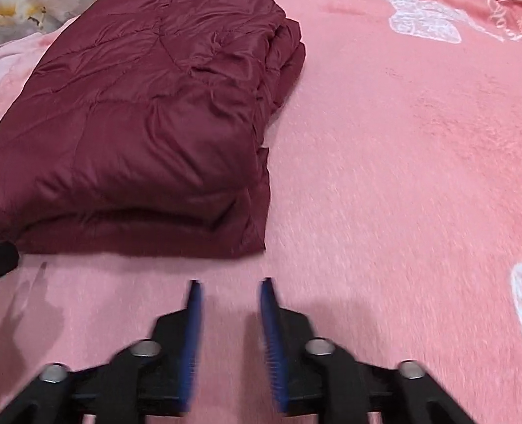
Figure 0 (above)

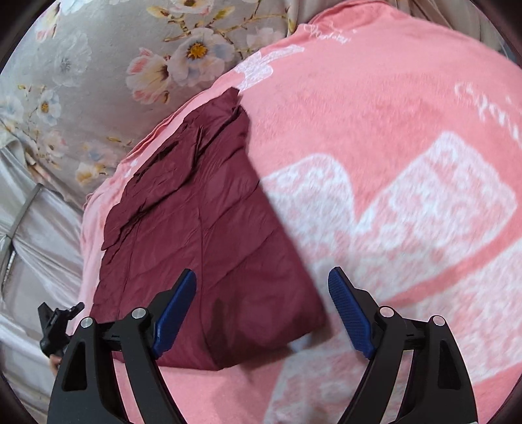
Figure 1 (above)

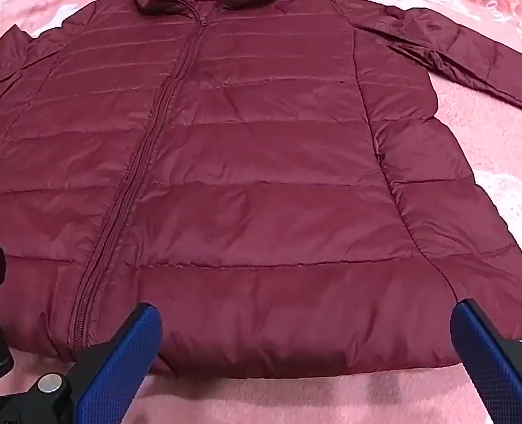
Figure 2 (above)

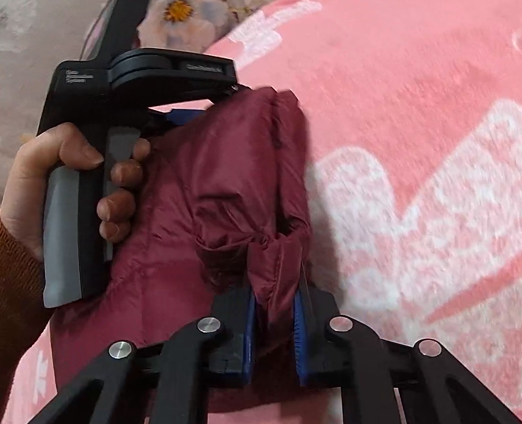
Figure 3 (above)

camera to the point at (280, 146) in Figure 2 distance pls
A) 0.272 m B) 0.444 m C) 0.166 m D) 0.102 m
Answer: A
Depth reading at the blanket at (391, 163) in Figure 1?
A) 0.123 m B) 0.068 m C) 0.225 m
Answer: A
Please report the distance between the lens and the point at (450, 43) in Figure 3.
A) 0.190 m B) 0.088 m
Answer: A
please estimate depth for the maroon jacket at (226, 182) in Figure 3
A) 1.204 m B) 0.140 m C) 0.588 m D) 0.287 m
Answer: B
